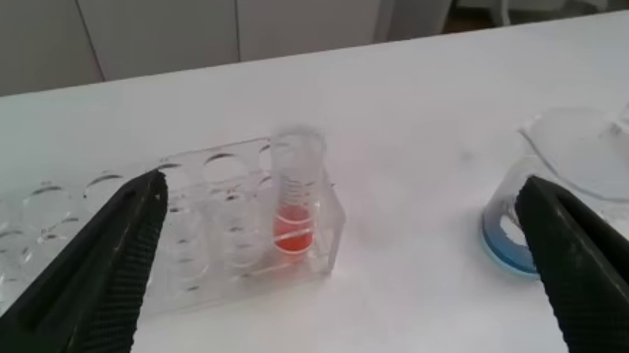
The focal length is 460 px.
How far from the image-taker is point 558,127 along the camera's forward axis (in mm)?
306

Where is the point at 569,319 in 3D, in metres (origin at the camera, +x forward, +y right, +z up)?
(0.096, 0.053, -0.030)

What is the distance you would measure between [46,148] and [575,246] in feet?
1.335

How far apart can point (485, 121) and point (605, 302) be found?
39.0cm

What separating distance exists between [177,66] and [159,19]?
0.161 m

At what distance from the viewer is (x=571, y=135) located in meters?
0.303

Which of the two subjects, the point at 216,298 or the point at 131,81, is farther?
the point at 131,81

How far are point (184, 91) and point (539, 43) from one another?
399 millimetres

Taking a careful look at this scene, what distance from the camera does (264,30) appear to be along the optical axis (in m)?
1.302

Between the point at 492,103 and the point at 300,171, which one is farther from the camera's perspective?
the point at 492,103

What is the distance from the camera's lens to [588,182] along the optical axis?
278mm

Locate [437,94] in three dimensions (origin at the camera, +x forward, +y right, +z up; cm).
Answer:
(46.8, 12.1, 8.1)

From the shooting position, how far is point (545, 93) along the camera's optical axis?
0.489 metres

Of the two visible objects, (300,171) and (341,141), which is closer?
(300,171)

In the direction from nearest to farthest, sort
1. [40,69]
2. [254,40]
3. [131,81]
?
[131,81], [40,69], [254,40]

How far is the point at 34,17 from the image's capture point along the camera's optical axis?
3.562 ft

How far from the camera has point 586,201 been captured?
0.278 meters

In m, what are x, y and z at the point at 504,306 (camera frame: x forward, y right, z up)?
(0.333, 0.137, -0.095)

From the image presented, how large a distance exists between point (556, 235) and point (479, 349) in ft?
0.793

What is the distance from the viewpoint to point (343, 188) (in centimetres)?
38.8

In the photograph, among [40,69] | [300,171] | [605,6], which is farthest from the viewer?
[605,6]

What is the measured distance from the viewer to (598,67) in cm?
52.4

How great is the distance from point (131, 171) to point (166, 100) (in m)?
0.149
